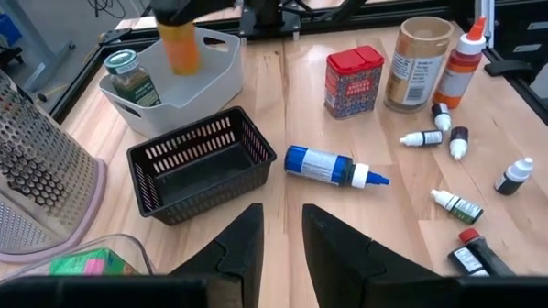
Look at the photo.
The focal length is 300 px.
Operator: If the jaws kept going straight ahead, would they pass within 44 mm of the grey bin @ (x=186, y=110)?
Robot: nope
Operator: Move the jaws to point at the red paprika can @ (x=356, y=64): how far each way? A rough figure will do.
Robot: 116 mm right and 50 mm up should do it.
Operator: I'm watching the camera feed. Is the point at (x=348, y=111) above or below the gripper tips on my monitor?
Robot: In the picture, the point at (x=348, y=111) is above the gripper tips.
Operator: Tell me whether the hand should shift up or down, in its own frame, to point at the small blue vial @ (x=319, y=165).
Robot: For pointing at the small blue vial @ (x=319, y=165), the required vertical shift in gripper coordinates is down.
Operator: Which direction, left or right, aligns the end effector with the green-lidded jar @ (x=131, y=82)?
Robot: left
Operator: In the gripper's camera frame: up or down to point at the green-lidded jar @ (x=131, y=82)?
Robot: It has to go up to point at the green-lidded jar @ (x=131, y=82).
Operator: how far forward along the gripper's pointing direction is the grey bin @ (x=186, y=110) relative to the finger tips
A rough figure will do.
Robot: Looks like 318 mm.
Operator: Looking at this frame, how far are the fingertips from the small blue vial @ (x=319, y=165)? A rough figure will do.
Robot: The small blue vial @ (x=319, y=165) is 243 mm away.
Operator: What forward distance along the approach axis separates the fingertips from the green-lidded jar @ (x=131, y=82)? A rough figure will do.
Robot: The green-lidded jar @ (x=131, y=82) is 335 mm ahead.
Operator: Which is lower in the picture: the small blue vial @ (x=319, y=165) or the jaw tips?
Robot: In the picture, the jaw tips appear lower than the small blue vial @ (x=319, y=165).
